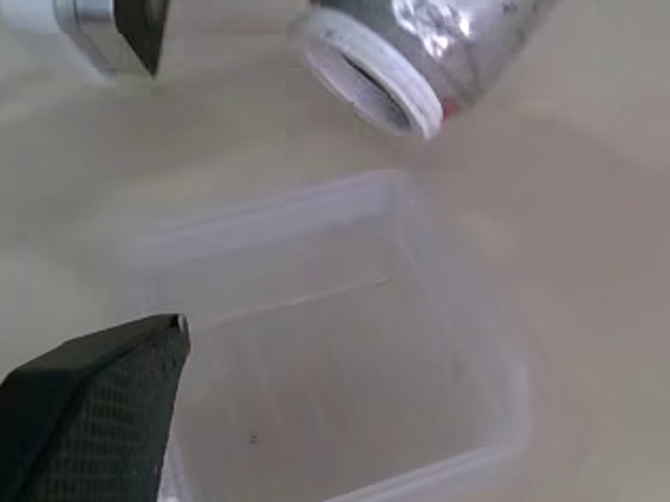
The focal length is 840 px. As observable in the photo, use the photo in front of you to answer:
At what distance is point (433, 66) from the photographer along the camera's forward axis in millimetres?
226

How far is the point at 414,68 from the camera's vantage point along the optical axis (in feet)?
0.740

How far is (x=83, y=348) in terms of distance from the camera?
0.286 ft

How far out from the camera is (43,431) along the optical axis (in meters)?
0.070

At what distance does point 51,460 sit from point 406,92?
17.6 centimetres

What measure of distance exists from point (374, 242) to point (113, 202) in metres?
0.105

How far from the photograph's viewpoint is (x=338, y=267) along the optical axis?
29.8 cm

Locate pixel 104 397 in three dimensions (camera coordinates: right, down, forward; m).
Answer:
(-0.021, 0.014, 0.078)

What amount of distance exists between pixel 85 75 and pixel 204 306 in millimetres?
84

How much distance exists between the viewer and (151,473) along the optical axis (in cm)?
9.1

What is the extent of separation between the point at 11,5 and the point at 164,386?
17.6 centimetres

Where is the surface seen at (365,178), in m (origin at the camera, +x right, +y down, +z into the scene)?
(0.012, -0.028, 0.327)

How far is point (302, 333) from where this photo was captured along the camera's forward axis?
10.95 inches

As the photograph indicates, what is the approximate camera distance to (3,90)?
1.306ft

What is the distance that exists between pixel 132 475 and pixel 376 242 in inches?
8.86

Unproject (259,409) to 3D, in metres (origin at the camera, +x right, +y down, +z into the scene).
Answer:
(-0.023, 0.049, 0.256)

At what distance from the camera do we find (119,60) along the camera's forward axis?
26.2 centimetres
